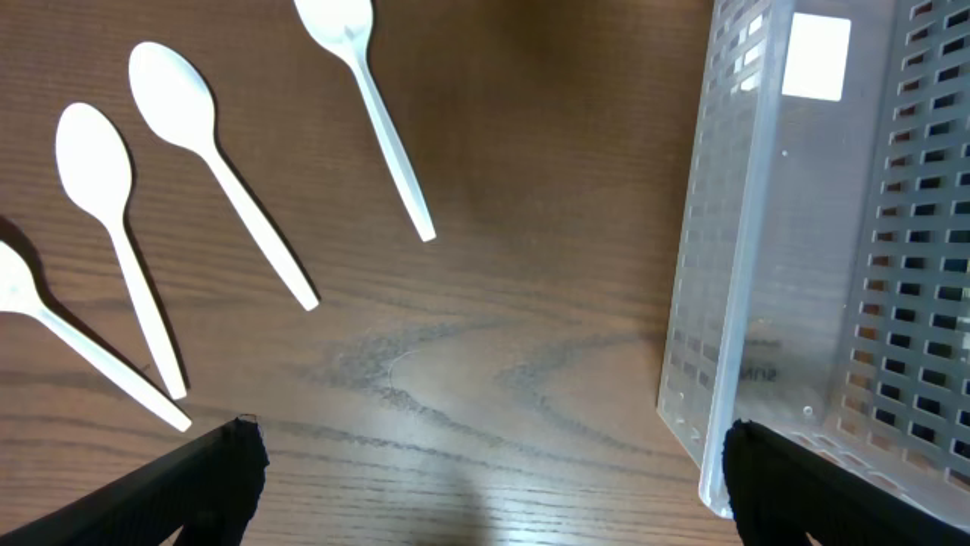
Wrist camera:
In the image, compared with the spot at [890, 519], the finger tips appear higher.
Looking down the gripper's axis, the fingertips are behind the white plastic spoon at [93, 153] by 194 mm.
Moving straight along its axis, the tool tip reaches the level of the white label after 232 mm.
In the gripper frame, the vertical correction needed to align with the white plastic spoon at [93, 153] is 14 mm up.
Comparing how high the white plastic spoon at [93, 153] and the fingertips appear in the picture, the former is higher.
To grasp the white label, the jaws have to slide right.
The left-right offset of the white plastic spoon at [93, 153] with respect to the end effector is 214 mm to the left.
